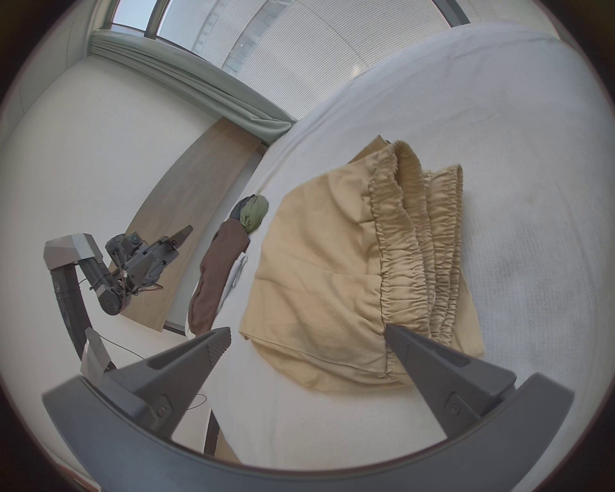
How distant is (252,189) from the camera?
75.9 cm

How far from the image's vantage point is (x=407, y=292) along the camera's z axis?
0.090m

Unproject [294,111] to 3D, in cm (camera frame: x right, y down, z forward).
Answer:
(-8.9, -100.6, 103.1)

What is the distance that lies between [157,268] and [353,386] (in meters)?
0.336

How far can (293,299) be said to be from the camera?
139 mm

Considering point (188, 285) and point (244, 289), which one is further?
point (188, 285)

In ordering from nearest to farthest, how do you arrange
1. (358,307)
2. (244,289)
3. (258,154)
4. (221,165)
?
1. (358,307)
2. (244,289)
3. (221,165)
4. (258,154)

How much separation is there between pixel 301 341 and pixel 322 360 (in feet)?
0.077

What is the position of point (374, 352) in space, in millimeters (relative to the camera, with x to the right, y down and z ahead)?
(43, 66, 89)

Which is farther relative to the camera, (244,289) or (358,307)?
(244,289)

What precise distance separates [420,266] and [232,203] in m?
1.114

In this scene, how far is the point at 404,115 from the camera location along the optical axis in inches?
7.67

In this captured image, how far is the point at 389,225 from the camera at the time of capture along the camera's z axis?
0.112 metres

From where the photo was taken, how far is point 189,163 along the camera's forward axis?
0.847 metres

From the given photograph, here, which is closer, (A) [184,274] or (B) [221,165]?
(A) [184,274]

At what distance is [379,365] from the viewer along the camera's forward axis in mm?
83

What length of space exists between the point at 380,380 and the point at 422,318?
4.9 centimetres

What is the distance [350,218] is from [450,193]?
8.4 centimetres

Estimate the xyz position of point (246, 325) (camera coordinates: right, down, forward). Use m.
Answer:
(-0.074, 0.097, 0.186)

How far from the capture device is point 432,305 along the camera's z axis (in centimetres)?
8.2

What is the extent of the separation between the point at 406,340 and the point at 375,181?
0.355 ft

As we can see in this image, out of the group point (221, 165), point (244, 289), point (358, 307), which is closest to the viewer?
point (358, 307)

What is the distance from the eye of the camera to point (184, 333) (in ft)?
2.215
